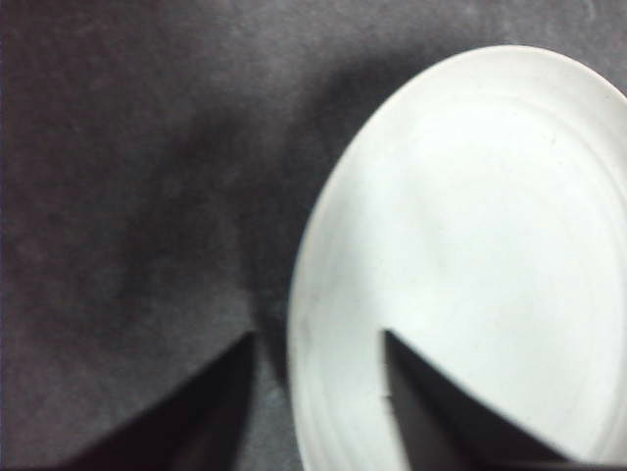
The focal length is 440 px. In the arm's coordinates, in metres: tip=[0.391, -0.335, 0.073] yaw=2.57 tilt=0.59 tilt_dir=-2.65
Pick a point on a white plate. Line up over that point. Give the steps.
White plate: pixel (469, 245)
Where the gripper would land: (302, 337)
Gap right in the picture ~ 0.076 m
Gap up in the picture ~ 0.035 m
Picture right, in the arm's axes = (cos(yaw), sin(yaw)) = (cos(2.57), sin(2.57)) = (-0.841, 0.541)
Picture up, in the arm's axes = (-sin(yaw), cos(yaw)) = (-0.541, -0.841)
Move = gap right * picture right + gap up * picture up = 0.076 * (-0.841, 0.541) + 0.035 * (-0.541, -0.841) = (-0.083, 0.012) m
Goal = tip + move = (0.391, -0.335) + (-0.083, 0.012) = (0.308, -0.323) m
Length of the move = sqrt((-0.083)**2 + 0.012**2) = 0.084 m
Lined up to begin with (within 0.02 m)? 0.084 >= 0.02, so no
